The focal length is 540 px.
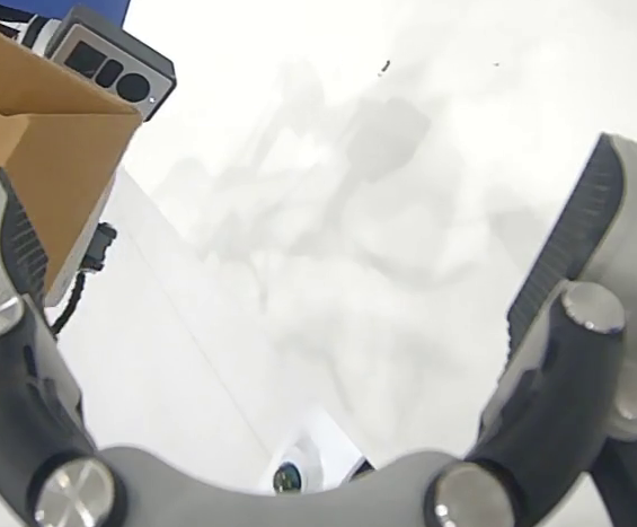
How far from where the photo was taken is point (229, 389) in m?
1.51

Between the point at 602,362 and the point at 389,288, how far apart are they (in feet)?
0.83

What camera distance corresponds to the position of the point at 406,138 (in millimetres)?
319

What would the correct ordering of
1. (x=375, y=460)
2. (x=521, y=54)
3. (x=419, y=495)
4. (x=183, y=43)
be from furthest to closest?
(x=183, y=43) → (x=375, y=460) → (x=521, y=54) → (x=419, y=495)

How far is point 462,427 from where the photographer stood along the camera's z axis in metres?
0.29

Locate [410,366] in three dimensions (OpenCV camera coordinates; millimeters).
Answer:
(51, 53, 315)

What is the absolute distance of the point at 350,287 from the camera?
34.7 cm

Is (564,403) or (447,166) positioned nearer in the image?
(564,403)

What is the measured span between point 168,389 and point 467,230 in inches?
62.44

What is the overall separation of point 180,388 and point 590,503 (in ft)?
5.04

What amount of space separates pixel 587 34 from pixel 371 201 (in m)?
0.14

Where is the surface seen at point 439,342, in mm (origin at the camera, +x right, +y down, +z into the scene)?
(64, 39, 303)

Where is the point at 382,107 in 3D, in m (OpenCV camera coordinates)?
(0.044, -0.096, 0.332)

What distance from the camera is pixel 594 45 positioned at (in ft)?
0.81

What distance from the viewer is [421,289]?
31.1 cm

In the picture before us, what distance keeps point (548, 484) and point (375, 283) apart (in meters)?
0.27

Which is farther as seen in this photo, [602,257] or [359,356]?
[359,356]

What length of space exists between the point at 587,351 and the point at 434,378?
23.8cm

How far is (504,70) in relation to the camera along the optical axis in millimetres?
276

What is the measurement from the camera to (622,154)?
0.09 metres

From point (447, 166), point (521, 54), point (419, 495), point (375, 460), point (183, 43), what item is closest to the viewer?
point (419, 495)

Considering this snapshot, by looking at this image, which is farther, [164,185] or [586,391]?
[164,185]

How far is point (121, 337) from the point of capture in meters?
1.98
